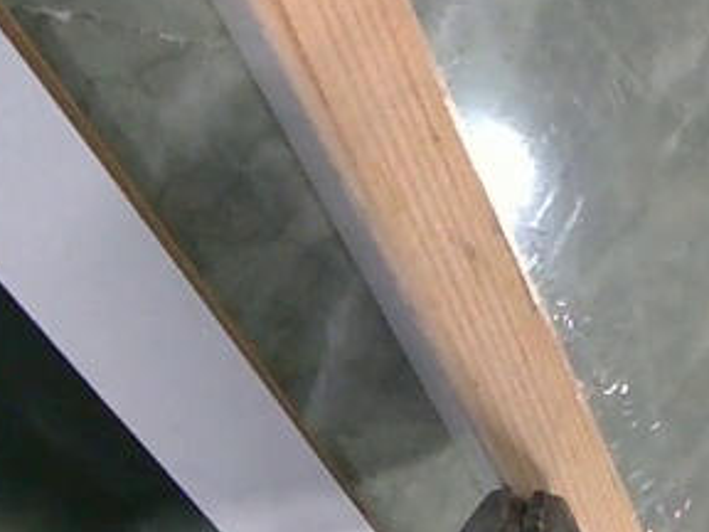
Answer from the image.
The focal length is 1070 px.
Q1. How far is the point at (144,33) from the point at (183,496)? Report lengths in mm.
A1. Estimated: 58 mm.

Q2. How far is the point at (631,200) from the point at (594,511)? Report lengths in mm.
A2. Estimated: 48 mm.

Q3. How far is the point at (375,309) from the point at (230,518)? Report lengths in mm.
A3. Estimated: 35 mm.

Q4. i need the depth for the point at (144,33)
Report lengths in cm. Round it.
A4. 13 cm.

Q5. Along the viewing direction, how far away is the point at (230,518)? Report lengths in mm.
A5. It's 148 mm away.

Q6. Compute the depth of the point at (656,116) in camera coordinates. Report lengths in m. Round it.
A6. The camera is 0.15 m from the point at (656,116).

